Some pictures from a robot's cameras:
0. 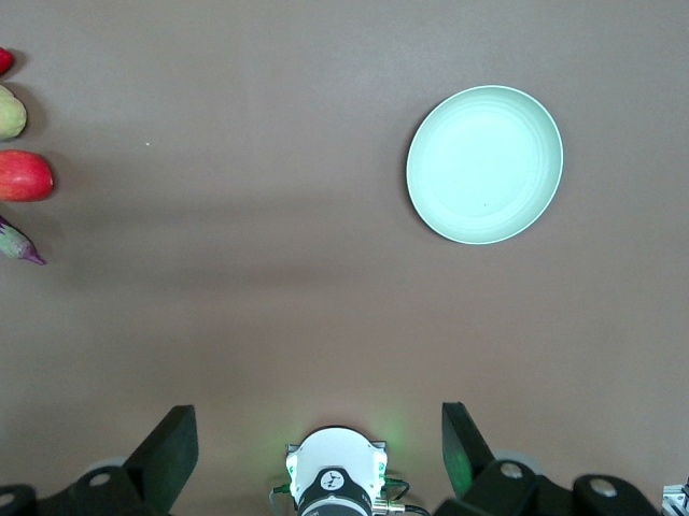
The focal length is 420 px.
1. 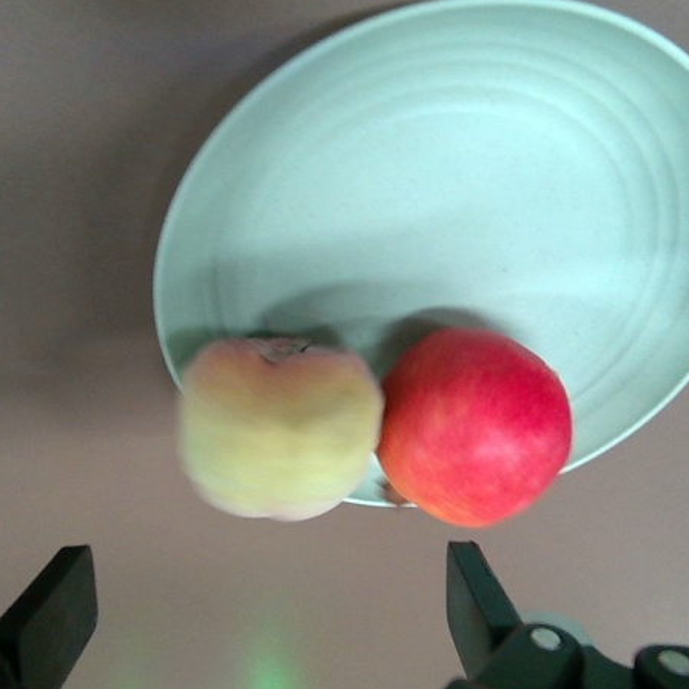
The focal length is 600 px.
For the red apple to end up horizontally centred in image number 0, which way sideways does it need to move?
right
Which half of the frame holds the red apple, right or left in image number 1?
right
